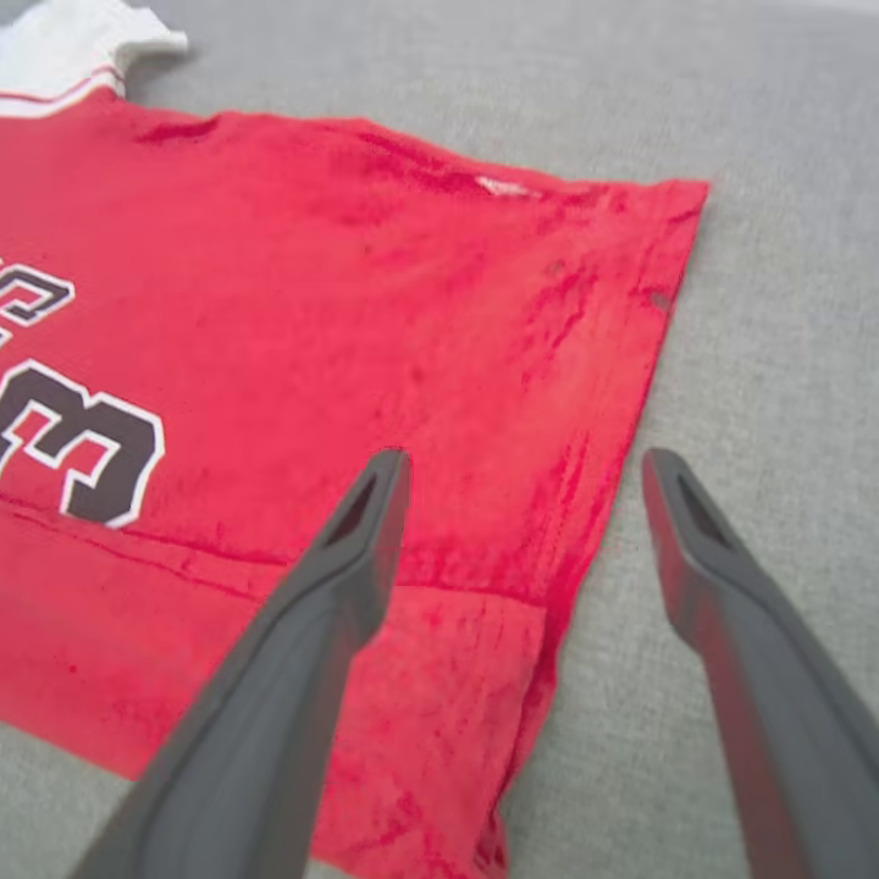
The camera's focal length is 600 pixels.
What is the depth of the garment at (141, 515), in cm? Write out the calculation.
Actual span ≈ 25.9 cm
Edges: (68, 748), (267, 116)
Span in pixels = √((267 - 68)² + (748 - 116)²) = 663 px
Distance = focal length × actual span / span in pixels = 600 × 25.9 / 663 = 23.4 cm
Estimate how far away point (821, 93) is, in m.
0.265
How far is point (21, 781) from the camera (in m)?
0.177
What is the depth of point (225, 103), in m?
0.289
